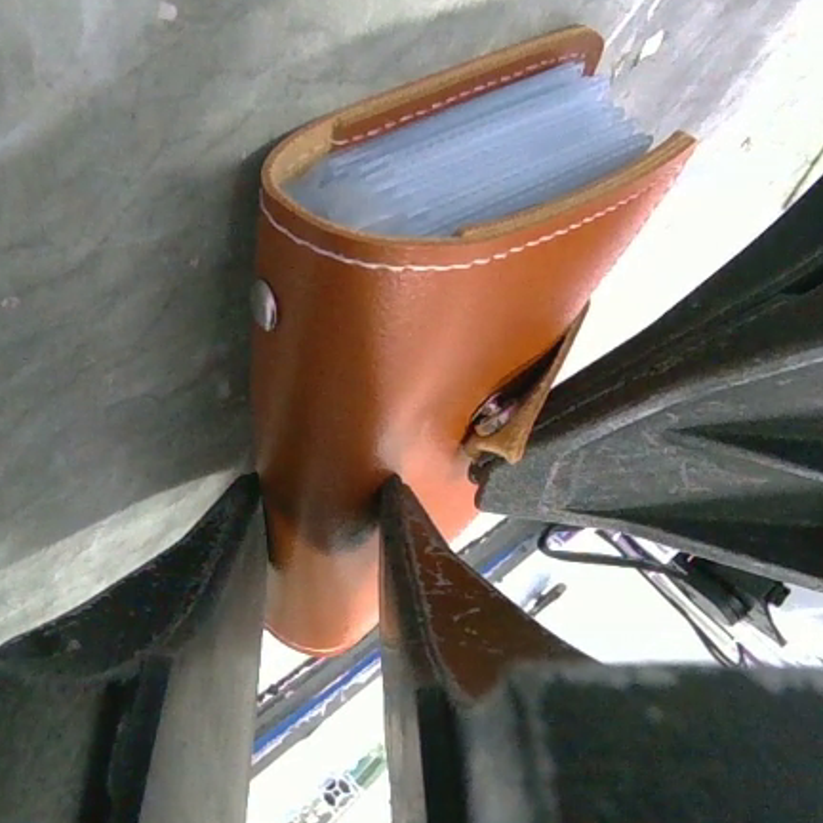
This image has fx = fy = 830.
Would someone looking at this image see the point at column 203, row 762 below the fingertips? Yes.
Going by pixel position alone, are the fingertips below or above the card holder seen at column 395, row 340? In the 2D image, the fingertips are below the card holder seen at column 395, row 340.
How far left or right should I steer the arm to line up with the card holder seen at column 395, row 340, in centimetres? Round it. About 1 cm right.
